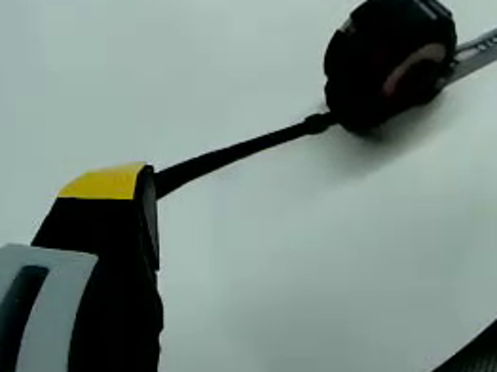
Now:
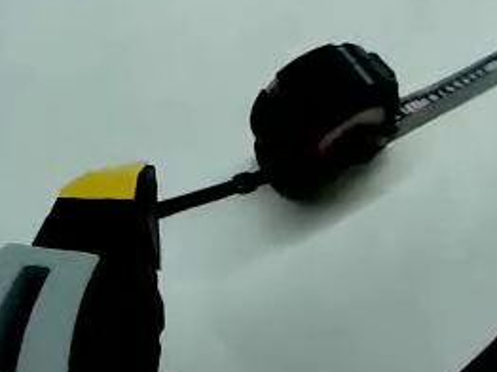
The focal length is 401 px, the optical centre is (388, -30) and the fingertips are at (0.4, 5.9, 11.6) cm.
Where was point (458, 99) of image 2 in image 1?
out of view
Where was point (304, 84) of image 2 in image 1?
[375, 22]
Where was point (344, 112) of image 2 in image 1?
[410, 47]
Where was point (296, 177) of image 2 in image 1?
[364, 114]
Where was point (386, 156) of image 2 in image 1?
[442, 99]
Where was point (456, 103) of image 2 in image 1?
out of view
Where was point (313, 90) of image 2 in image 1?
[383, 27]
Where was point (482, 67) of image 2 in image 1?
out of view
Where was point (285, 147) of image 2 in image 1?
[355, 85]
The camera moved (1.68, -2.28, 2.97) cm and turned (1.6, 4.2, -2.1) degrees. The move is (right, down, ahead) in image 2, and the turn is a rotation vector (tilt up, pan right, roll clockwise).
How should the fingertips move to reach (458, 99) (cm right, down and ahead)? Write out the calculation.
In image 1: out of view, so can't triangulate
Depth ≈ 31.1 cm
Right of the camera ≈ 5.7 cm
Down from the camera ≈ 10.5 cm
From the fingertips = (right, down, depth) − fingertips = (5.7, 10.5, 31.1) − (0.4, 5.9, 11.6) = (5.3, 4.6, 19.5) cm
Between the fingers? no
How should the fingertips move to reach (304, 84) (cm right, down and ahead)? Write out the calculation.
In image 1: (375, 22)
Lens distortion: too large to triangulate
Depth ≈ 19.5 cm
Right of the camera ≈ -4.3 cm
Down from the camera ≈ 5.8 cm
From the fingertips = (right, down, depth) − fingertips = (-4.3, 5.8, 19.5) − (0.4, 5.9, 11.6) = (-4.7, -0.1, 7.9) cm
Between the fingers? no
